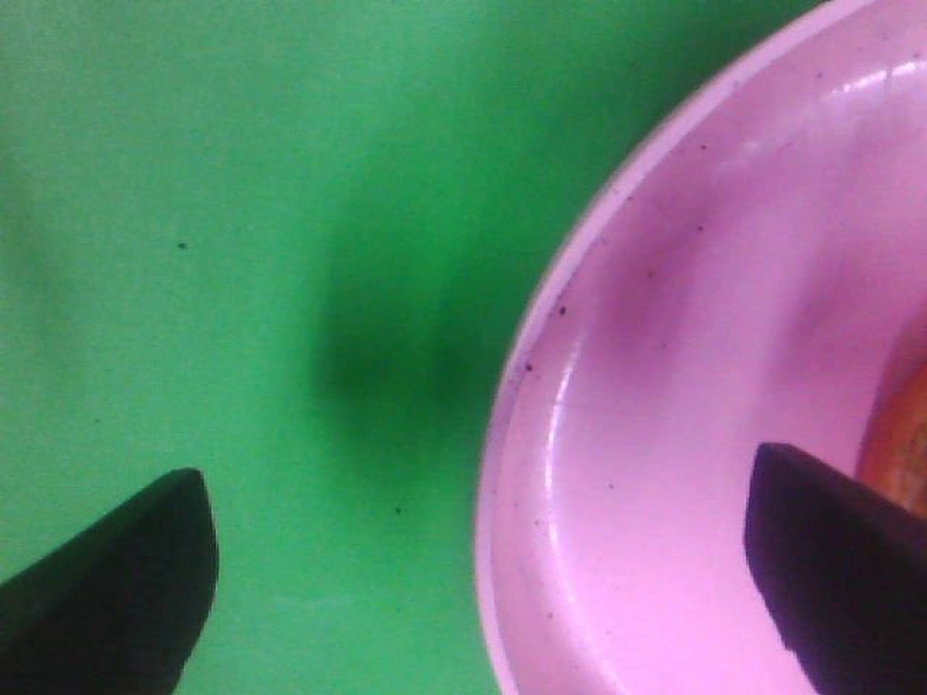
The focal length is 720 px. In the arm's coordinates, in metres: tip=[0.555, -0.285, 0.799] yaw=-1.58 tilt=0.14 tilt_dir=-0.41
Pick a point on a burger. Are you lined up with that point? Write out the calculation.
Burger: at (904, 442)
Going straight down, the gripper lands at: (452, 429)
Error right in the image ≈ 0.095 m
Error up in the image ≈ -0.001 m
Image right, in the arm's axes = (cos(yaw), sin(yaw)) = (cos(-1.58), sin(-1.58)) = (-0.009, -1.000)
Image up, in the arm's axes = (-sin(yaw), cos(yaw)) = (1.000, -0.009)
Move = error right × image right + error up × image up = 0.095 × (-0.009, -1.000) + (-0.001) × (1.000, -0.009) = (-0.002, -0.095) m
New position = tip + move = (0.555, -0.285) + (-0.002, -0.095) = (0.553, -0.380) m
Length of the move = √((-0.002)² + (-0.095)²) = 0.095 m
Lined up (within 0.02 m)? 0.095 ≥ 0.02, so no
